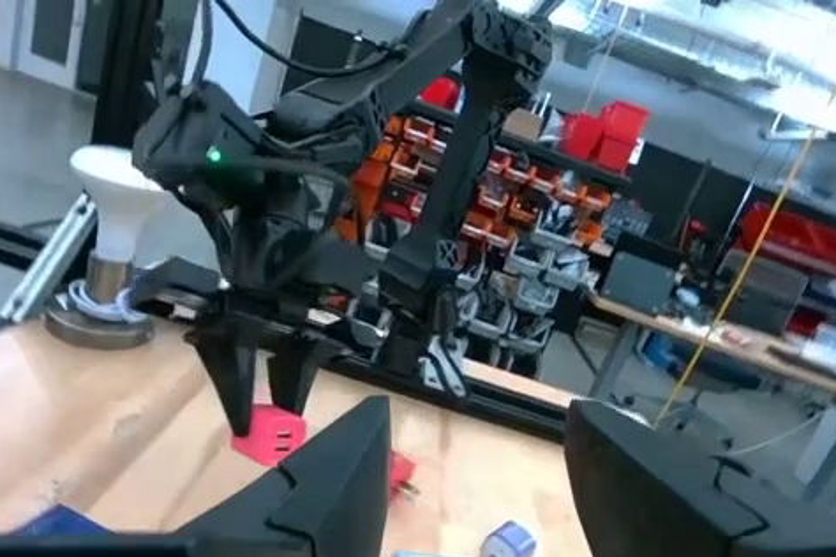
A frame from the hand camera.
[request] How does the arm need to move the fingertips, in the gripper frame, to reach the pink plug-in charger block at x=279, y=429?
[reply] 107 millimeters to the left, then 146 millimeters down, then 237 millimeters forward
